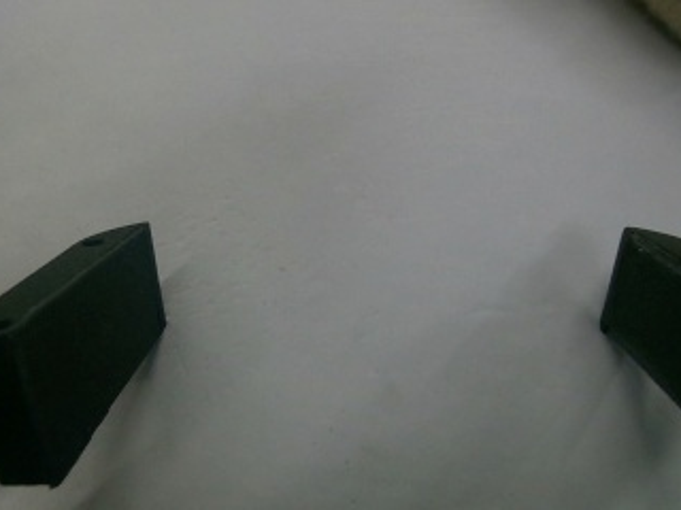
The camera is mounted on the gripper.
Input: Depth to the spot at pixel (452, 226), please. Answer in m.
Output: Its depth is about 0.11 m.
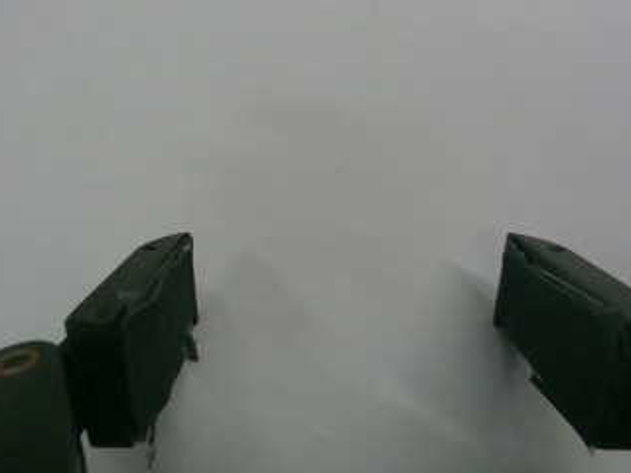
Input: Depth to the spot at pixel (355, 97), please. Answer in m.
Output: Its depth is about 0.15 m.
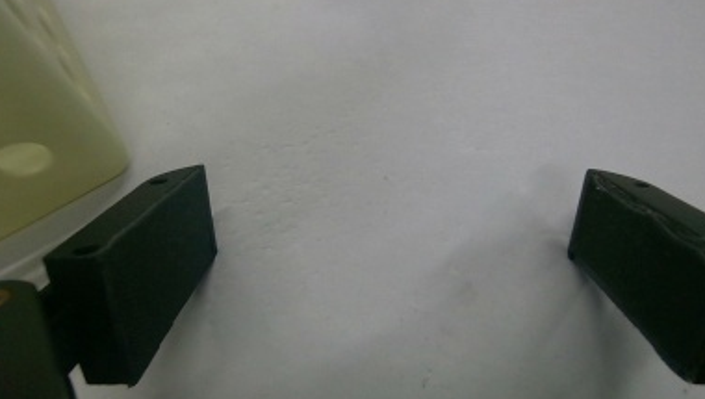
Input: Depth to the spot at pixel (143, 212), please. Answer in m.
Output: Its depth is about 0.07 m.
